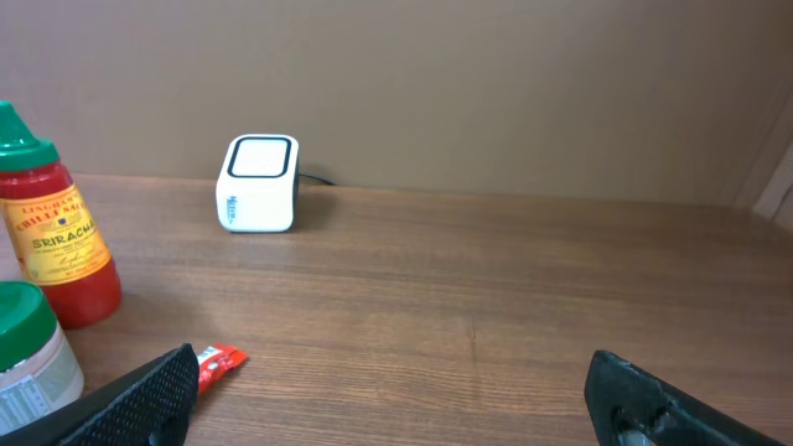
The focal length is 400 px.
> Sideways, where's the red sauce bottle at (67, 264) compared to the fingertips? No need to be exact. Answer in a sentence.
To line the gripper up with the red sauce bottle at (67, 264), it needs to move 26 cm left.
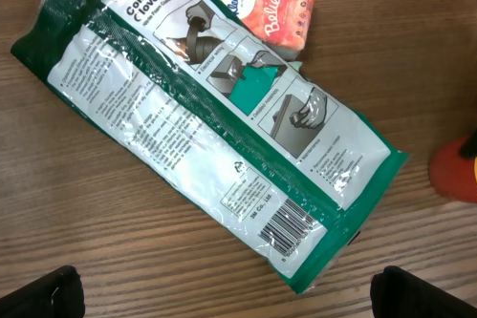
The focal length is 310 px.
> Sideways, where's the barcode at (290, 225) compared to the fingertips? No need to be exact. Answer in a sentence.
To line the gripper up with the barcode at (290, 225), it needs to move 4 cm right.
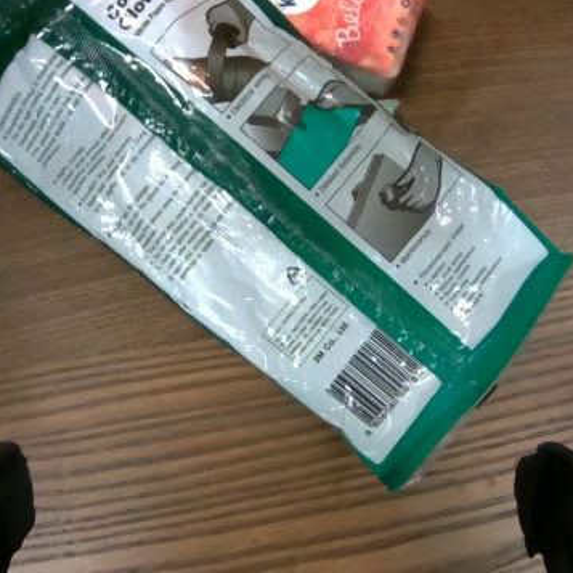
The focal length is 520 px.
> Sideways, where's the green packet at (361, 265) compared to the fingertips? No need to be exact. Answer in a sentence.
To line the gripper up with the green packet at (361, 265), it needs to move 3 cm right.
